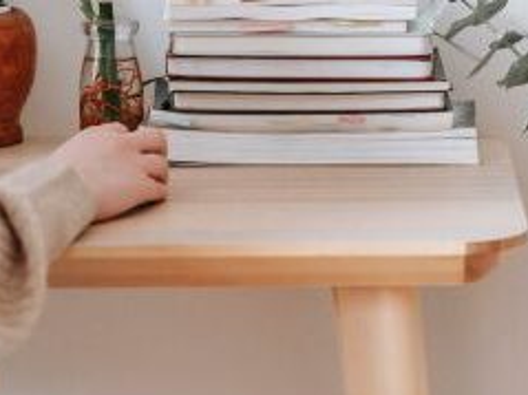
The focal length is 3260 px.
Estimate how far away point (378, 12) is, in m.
2.980
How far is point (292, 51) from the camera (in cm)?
299.9
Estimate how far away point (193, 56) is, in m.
2.997
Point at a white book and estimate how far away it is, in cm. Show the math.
Pixel: (323, 148)
Edges: (169, 146), (478, 148)
Apparent span = √((478 - 169)² + (148 - 146)²) = 309 px
Physical span ≈ 28.5 cm
Distance = focal length · physical span / apparent span = 3260 · 28.5 / 309 = 300.7 cm
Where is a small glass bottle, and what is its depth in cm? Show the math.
Pixel: (111, 76)
Edges: (111, 20), (111, 122)
Apparent span = 122 - 20 = 102 px
Physical span ≈ 9.5 cm
Distance = focal length · physical span / apparent span = 3260 · 9.5 / 102 = 303.6 cm
